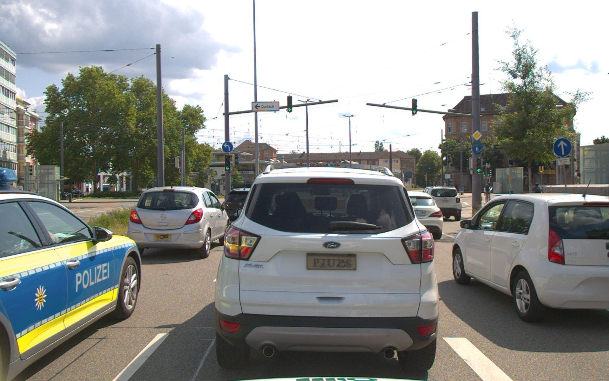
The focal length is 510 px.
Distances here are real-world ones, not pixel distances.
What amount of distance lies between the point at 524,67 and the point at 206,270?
16.2 meters

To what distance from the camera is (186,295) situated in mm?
7339

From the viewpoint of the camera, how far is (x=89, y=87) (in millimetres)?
79901

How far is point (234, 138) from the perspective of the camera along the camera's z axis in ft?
91.1

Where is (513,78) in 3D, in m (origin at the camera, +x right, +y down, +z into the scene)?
(8.14, -4.13, 20.49)

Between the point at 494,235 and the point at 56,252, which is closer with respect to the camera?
the point at 56,252

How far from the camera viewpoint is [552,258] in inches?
225

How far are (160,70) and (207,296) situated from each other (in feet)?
53.7

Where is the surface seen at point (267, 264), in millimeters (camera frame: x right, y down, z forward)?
(-295, 519, 3612)

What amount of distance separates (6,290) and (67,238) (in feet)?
4.11

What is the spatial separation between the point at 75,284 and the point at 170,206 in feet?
22.3

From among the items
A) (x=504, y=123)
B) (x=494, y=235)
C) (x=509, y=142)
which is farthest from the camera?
(x=504, y=123)

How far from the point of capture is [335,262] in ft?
12.0

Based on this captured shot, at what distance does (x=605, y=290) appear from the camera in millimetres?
5503

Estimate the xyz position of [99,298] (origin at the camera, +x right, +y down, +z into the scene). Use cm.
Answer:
(-202, 102, 493)

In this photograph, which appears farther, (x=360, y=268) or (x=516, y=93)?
(x=516, y=93)

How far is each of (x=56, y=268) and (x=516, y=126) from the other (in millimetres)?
18995

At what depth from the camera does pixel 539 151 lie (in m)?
20.4

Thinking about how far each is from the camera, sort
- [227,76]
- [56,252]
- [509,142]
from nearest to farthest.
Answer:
[56,252]
[509,142]
[227,76]

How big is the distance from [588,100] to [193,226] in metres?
15.8

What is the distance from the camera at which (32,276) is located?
12.8 ft

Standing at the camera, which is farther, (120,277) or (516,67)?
(516,67)

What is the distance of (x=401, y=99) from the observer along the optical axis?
28529 millimetres
